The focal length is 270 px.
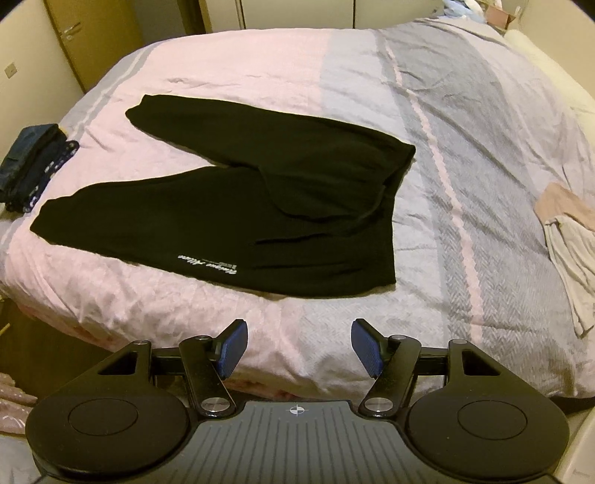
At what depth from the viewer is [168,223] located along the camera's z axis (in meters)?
0.467

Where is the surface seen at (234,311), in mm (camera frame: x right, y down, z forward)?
(-85, 78, 397)

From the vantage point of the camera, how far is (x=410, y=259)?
0.413 metres

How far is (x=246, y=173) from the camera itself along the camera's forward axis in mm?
505

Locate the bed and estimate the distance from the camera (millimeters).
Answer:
[428,123], 588 millimeters

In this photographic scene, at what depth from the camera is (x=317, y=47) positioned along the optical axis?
0.848 meters

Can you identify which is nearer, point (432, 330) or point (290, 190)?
point (432, 330)

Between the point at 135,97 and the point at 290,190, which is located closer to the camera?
the point at 290,190

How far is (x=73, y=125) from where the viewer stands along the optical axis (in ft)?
2.511

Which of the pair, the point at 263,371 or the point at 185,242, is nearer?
the point at 263,371

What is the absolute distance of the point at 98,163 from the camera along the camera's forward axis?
0.624m

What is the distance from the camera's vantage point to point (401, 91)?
2.151ft

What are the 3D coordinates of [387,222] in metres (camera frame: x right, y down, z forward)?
(0.157, -0.059, 0.436)

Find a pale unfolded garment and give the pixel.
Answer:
(569, 253)

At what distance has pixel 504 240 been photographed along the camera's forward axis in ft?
1.366

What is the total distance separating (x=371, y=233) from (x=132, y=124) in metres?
0.786

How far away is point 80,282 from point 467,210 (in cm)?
75.6

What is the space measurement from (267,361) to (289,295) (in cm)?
10.0

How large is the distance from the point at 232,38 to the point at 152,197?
38.04 inches
